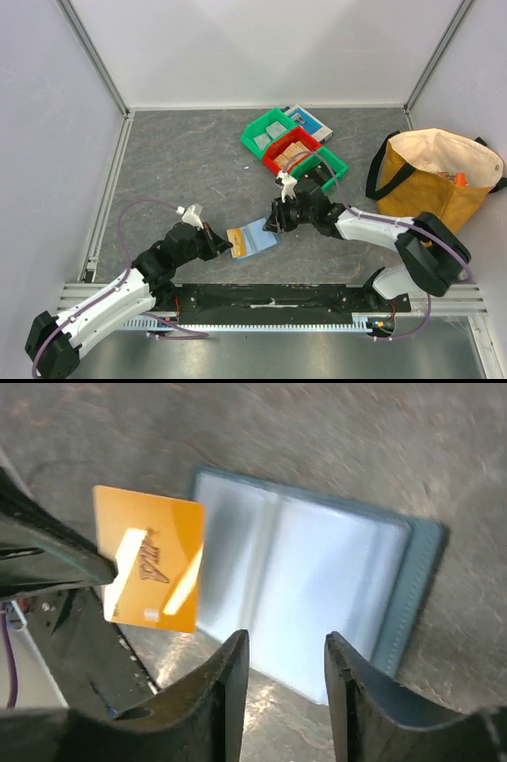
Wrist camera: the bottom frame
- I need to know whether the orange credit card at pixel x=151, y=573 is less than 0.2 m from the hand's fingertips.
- yes
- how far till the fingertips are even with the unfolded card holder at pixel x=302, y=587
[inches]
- 1.8 in
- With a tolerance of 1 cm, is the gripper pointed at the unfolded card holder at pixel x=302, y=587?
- no
